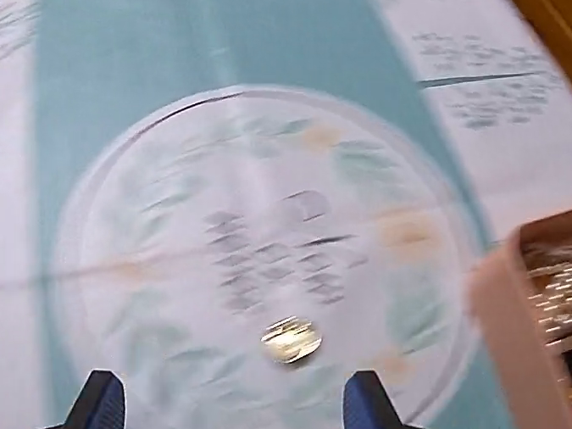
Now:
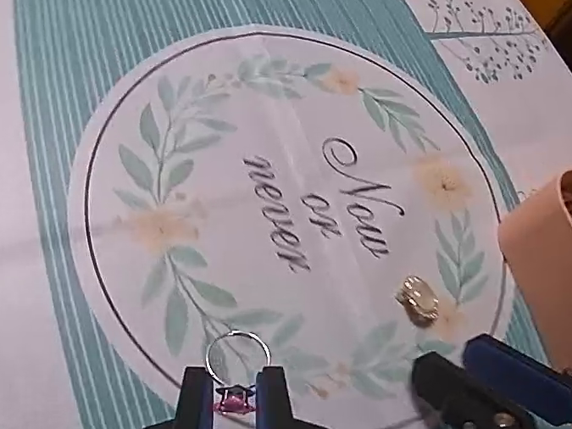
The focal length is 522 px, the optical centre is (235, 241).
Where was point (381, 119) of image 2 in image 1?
[355, 173]
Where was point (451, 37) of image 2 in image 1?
[446, 84]
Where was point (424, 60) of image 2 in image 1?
[412, 110]
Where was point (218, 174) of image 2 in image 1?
[187, 226]
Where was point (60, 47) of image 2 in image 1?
[67, 112]
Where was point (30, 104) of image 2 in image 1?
[37, 164]
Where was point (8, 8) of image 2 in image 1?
[28, 77]
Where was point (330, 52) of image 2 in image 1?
[314, 107]
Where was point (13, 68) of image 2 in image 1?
[27, 131]
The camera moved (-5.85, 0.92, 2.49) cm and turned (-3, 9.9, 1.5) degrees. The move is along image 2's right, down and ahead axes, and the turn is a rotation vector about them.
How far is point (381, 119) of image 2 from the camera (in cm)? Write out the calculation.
In image 1: (355, 173)
Lens distortion: too large to triangulate
Depth ~ 24.9 cm
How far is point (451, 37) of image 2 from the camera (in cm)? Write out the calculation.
In image 1: (446, 84)
Lens distortion: too large to triangulate
Depth ~ 29.4 cm
